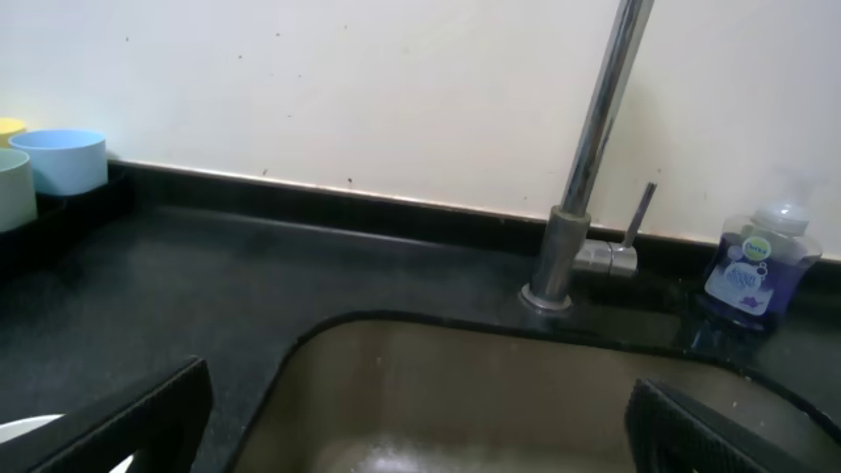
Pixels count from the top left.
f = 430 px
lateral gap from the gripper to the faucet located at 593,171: right: 11 centimeters
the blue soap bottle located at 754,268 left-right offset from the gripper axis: right: 26 centimeters
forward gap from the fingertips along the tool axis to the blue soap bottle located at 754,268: 23 centimeters
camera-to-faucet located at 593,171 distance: 32 centimeters
